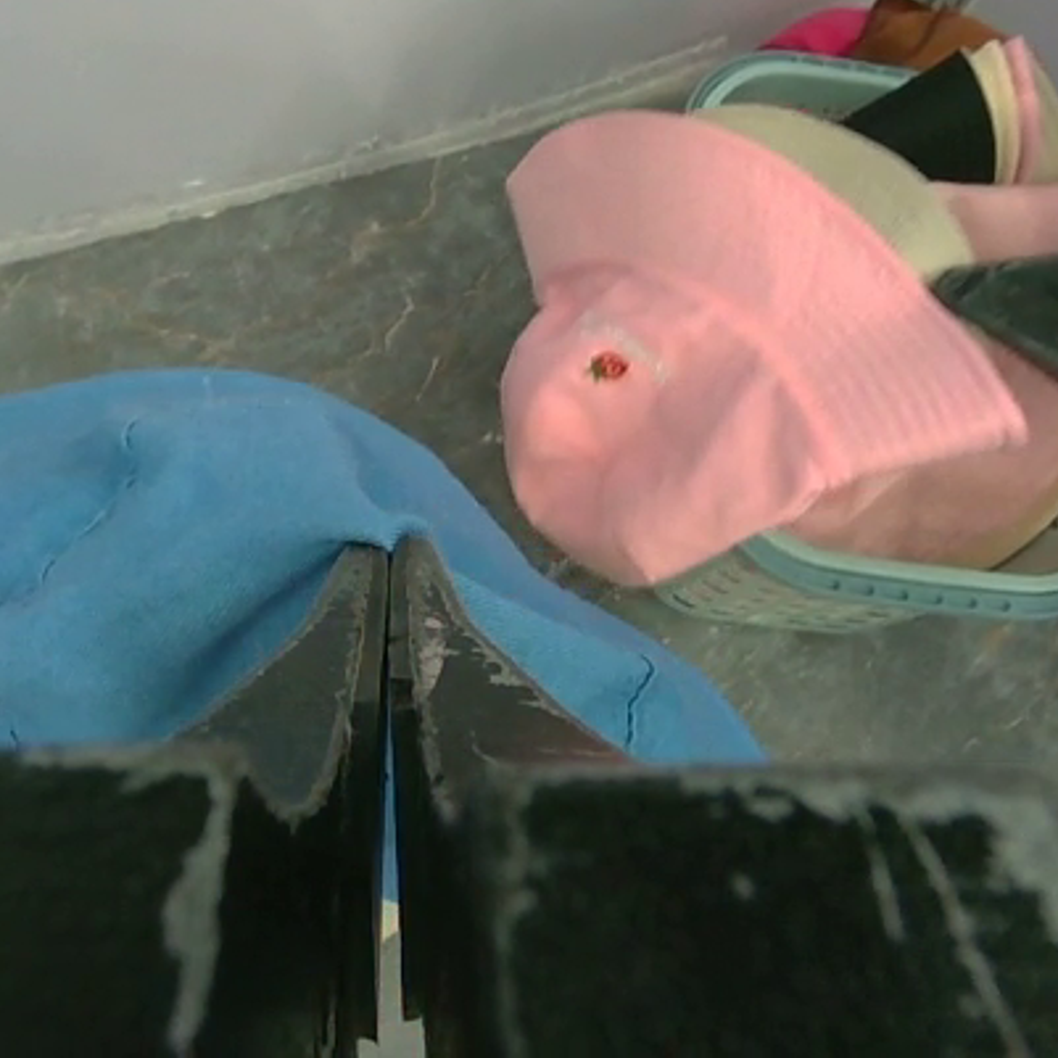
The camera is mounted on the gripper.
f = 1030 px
From the camera's perspective, is 'to the left of the pink hat at (734, 357)' a wrong description of where the blue hat at (64, 563) is?
=> no
In a mirrored copy of the camera image, which side of the pink hat at (734, 357) would the blue hat at (64, 563) appear on: right or left?
=> right
Would the blue hat at (64, 563) need a longer hook than the pink hat at (734, 357) to pull it in to the camera?
=> no
